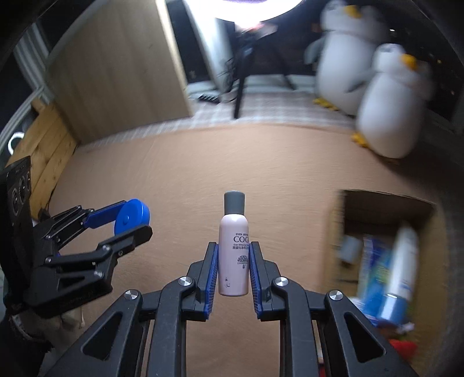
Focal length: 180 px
What's the camera depth reading for the cardboard box seen at (360, 212)? No need to be exact.
approx. 7 inches
Can you tell how far the pale pink lotion bottle is from the camera? No need to be exact.
approx. 4 inches
